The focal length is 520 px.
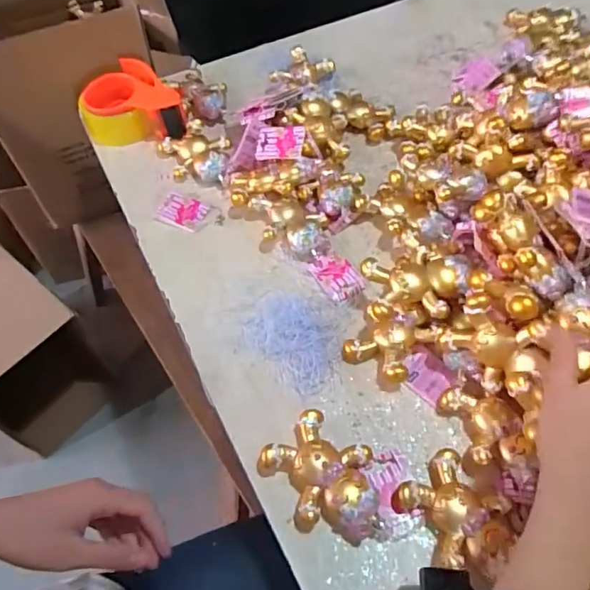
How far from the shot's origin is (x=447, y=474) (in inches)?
18.06

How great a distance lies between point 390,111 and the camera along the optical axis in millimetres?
740

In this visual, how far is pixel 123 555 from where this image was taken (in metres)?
0.385

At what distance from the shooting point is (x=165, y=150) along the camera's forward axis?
0.713 m

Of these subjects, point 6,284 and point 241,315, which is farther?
point 6,284

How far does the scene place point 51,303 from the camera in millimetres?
1074

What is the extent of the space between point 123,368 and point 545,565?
115.7 cm

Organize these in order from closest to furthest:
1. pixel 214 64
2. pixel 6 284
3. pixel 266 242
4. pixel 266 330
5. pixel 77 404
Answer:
pixel 266 330, pixel 266 242, pixel 214 64, pixel 6 284, pixel 77 404

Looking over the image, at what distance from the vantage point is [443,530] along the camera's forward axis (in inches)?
17.15

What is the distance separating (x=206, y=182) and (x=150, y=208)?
3.22 inches

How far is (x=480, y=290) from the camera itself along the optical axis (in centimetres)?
48.0

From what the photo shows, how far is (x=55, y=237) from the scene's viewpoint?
137.9 centimetres

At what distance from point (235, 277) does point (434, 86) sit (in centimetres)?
45.7

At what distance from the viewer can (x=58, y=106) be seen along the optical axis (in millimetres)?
820

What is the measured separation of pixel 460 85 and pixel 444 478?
22.90 inches

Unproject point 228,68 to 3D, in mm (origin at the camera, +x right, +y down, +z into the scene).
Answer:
(-108, -365, 841)

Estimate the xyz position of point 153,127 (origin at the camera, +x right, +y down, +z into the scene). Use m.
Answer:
(-0.202, -0.237, 0.734)

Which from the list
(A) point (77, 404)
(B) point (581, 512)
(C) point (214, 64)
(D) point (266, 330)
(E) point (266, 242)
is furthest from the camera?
(A) point (77, 404)

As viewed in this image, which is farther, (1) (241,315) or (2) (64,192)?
(2) (64,192)

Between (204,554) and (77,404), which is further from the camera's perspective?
(77,404)

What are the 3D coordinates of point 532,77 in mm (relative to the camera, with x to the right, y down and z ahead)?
(318, -291, 713)

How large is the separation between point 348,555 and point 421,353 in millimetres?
207

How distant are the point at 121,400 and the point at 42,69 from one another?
80.0 cm
